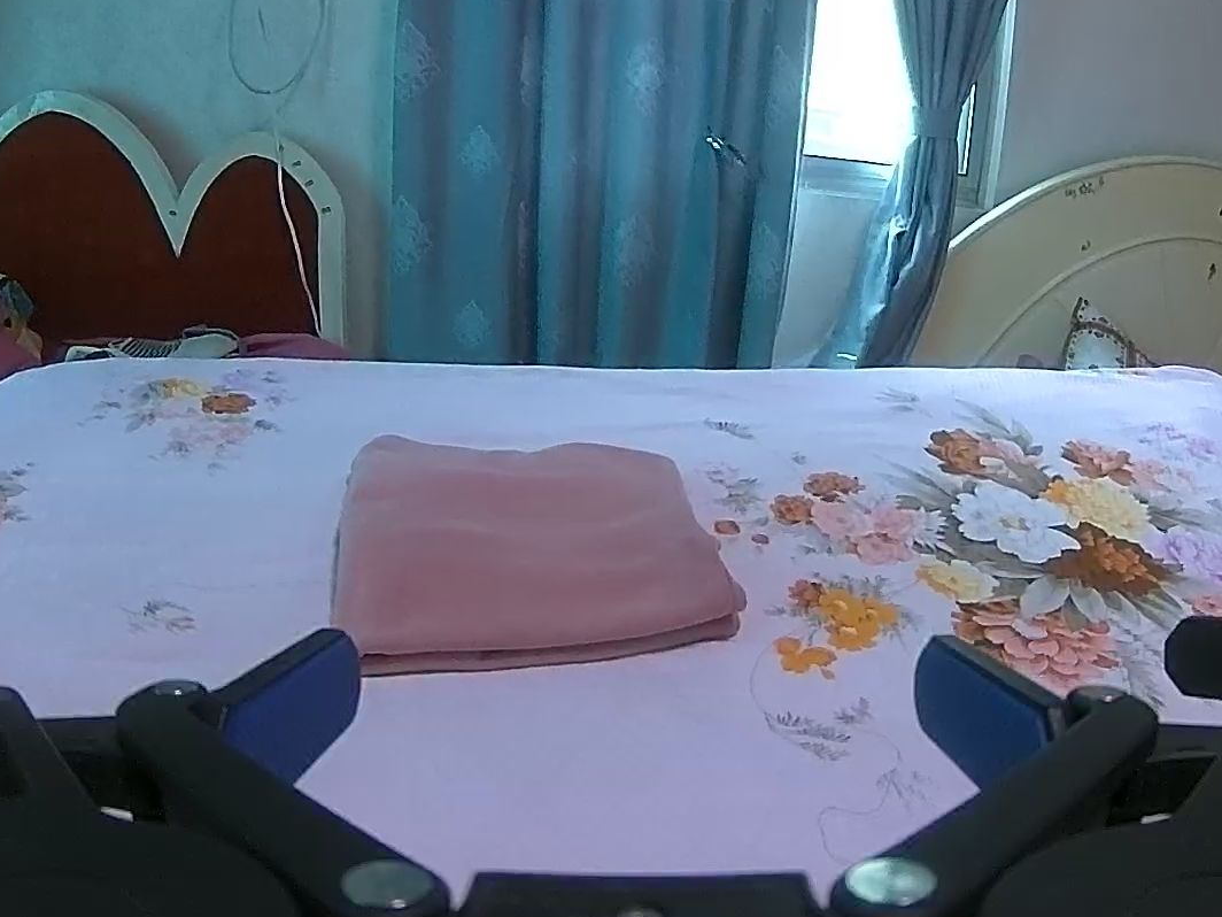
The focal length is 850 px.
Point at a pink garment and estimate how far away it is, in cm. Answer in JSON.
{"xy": [569, 551], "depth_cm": 50.1}
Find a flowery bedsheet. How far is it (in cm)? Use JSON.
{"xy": [97, 530], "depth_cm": 54.4}
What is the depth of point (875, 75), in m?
1.631
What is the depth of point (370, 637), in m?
0.417
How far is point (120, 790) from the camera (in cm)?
7.8
